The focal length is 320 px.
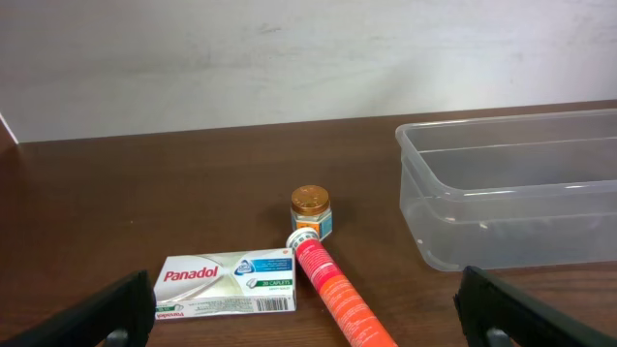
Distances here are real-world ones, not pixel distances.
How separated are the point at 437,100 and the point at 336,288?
490 millimetres

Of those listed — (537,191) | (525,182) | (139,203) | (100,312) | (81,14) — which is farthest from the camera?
(81,14)

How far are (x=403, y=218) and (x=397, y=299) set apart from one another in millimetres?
113

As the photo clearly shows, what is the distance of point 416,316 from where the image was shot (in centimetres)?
26.0

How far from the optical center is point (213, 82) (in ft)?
1.910

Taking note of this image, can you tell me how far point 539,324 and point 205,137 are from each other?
0.590 meters

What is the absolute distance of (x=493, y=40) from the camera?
0.561 metres

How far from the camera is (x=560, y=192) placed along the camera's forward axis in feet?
0.756

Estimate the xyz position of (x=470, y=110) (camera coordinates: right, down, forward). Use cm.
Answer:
(32.1, -12.4, 62.2)

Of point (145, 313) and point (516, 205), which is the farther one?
point (516, 205)

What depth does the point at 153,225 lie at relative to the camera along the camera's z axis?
1.251ft

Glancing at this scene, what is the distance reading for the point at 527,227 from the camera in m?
0.256

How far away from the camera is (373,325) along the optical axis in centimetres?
22.5

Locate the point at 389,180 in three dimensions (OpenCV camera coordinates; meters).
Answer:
(0.111, 0.010, 0.432)

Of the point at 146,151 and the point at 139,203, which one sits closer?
the point at 139,203

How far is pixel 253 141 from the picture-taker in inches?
22.18

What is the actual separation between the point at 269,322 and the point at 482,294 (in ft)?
0.711

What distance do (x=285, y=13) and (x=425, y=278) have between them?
0.461m

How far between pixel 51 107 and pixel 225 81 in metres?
0.340

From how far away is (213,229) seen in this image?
369 mm

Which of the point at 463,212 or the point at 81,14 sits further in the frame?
the point at 81,14

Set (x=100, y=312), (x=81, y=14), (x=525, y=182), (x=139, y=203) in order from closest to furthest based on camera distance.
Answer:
(x=100, y=312) < (x=525, y=182) < (x=139, y=203) < (x=81, y=14)

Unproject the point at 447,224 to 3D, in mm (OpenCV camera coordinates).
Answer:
(112, 41, 253)
